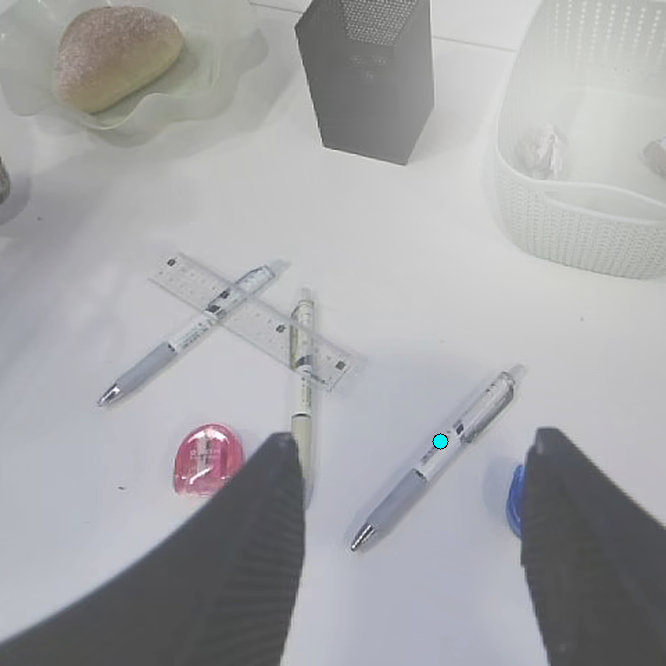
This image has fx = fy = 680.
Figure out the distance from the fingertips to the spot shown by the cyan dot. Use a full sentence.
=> Distance from the claw tips to the spot shown by the cyan dot is estimated at 0.29 meters.
